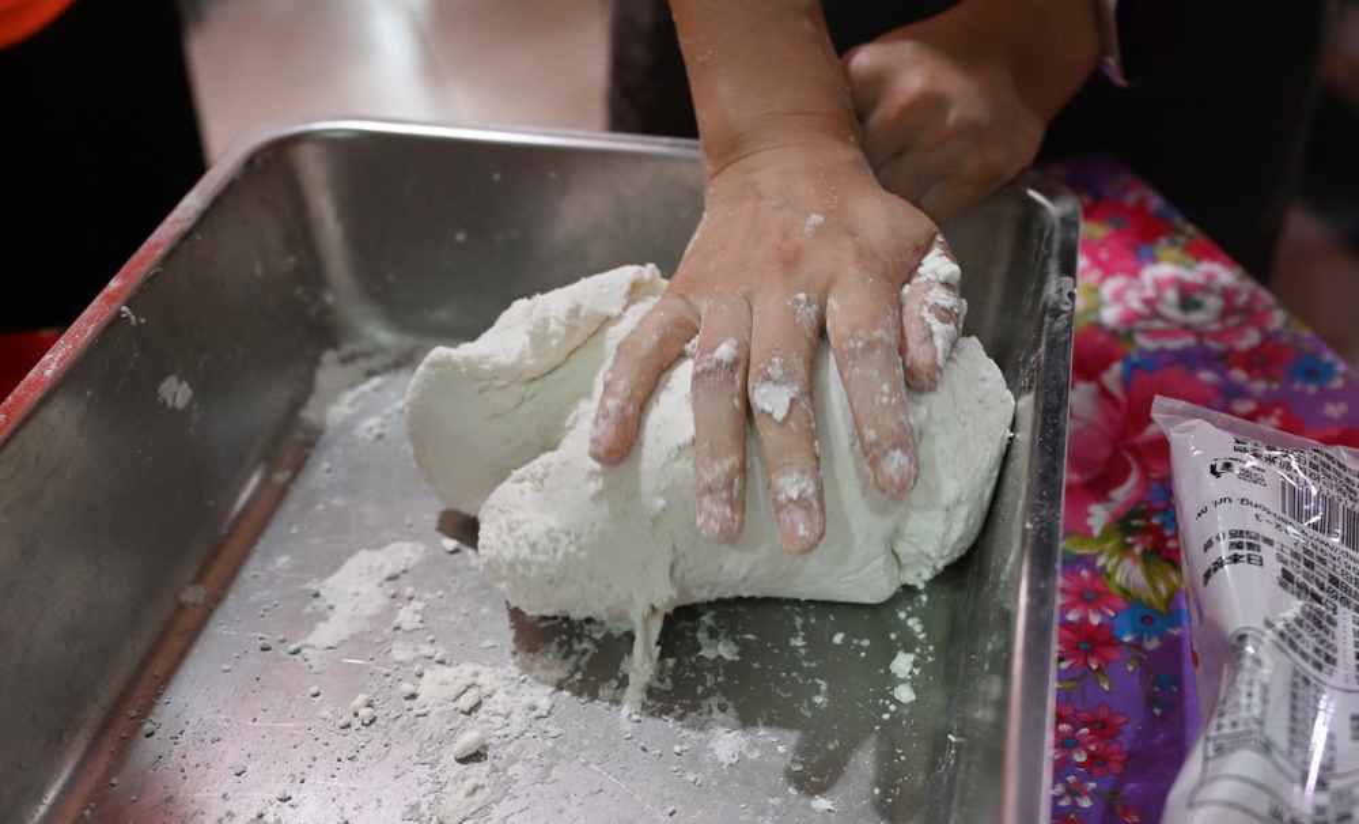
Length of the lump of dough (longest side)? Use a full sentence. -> The physical length of the lump of dough comes to roughly 26.0 cm.
